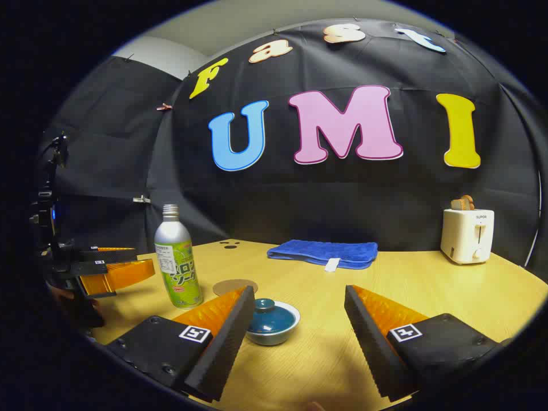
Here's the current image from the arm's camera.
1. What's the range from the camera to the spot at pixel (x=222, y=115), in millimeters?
793 mm
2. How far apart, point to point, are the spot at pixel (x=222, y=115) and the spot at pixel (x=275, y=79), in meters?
0.327 m
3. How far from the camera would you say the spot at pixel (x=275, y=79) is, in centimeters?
61.8 cm
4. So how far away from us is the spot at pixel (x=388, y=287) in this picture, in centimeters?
27.7 cm
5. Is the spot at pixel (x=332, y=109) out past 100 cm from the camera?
no
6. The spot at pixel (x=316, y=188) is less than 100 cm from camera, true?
yes
